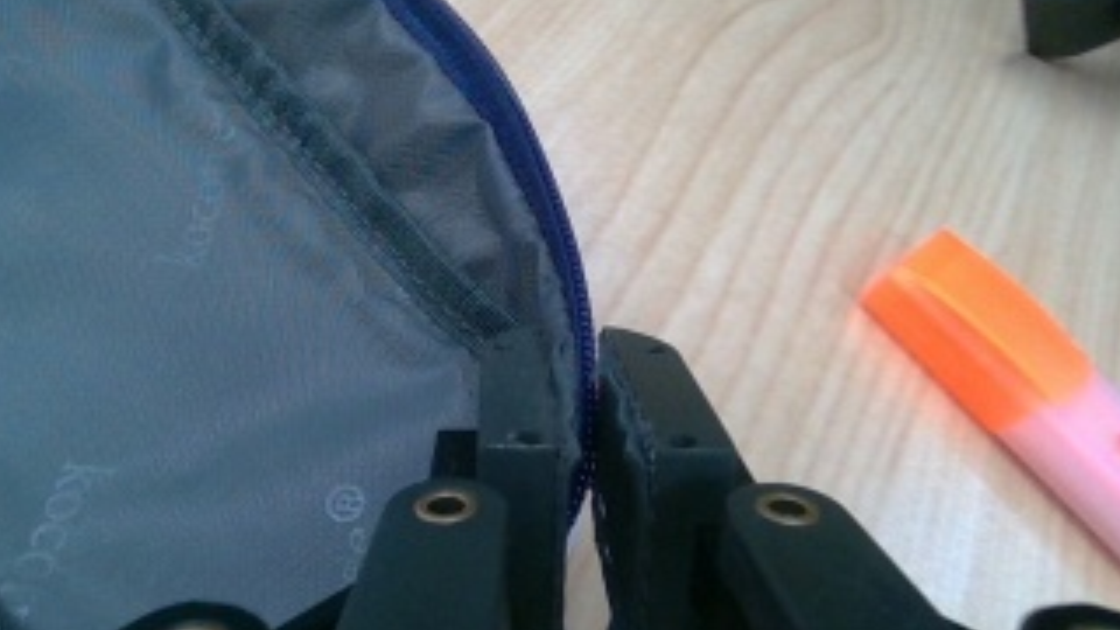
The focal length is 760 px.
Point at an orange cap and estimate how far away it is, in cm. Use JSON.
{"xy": [981, 327], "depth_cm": 15.2}
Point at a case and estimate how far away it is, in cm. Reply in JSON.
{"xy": [134, 250], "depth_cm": 13.1}
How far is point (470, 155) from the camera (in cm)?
13.6
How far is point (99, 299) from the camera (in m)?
0.125
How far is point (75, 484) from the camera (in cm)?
10.7
